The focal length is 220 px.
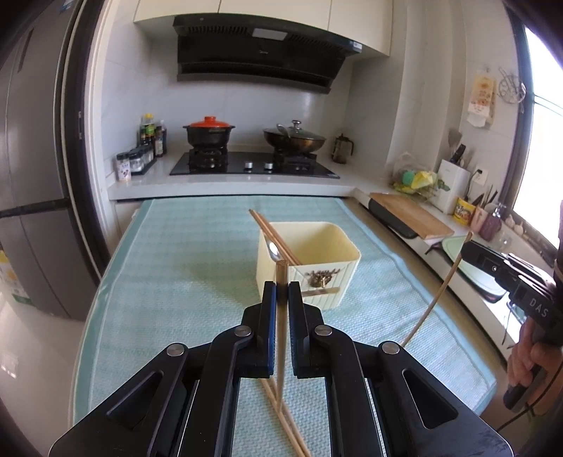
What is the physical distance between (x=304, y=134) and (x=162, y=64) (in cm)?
94.1

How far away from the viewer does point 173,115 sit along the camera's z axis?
3.339 feet

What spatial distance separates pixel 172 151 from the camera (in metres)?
1.124

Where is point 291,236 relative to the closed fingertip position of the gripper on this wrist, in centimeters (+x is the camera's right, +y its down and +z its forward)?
(2.4, -2.8, 30.3)

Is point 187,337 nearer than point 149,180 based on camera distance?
Yes

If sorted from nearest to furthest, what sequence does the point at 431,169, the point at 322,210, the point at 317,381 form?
the point at 317,381, the point at 322,210, the point at 431,169

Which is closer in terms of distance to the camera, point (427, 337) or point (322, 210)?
point (427, 337)

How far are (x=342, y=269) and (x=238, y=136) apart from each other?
44.59 inches

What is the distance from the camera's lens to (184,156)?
1.019 meters

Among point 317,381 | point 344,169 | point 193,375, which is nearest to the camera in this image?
point 193,375

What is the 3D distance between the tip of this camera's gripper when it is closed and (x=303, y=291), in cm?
23.1

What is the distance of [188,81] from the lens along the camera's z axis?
34.86 inches

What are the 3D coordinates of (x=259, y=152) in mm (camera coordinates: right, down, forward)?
(-121, -476, 1232)

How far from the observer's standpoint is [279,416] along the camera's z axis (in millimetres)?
217

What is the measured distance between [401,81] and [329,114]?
571 millimetres

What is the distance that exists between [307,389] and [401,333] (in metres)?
0.230

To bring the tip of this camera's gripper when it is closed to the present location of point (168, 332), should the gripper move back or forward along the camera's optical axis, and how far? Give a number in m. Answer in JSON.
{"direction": "forward", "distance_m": 0.179}

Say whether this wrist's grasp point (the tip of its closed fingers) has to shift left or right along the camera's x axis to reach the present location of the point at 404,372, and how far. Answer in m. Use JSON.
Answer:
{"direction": "right", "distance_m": 0.044}

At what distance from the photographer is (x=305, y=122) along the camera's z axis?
1256 mm

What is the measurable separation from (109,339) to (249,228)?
0.466 meters

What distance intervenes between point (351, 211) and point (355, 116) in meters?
0.752

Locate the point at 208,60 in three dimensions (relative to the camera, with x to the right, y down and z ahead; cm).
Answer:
(-35.9, -87.3, 80.0)

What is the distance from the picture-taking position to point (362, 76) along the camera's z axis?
1.020 meters

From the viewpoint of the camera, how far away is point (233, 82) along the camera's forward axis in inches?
39.97

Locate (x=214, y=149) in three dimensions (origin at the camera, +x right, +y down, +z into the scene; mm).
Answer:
(-303, -388, 932)

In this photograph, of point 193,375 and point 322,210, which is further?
point 322,210

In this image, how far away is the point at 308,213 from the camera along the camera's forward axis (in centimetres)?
75.4
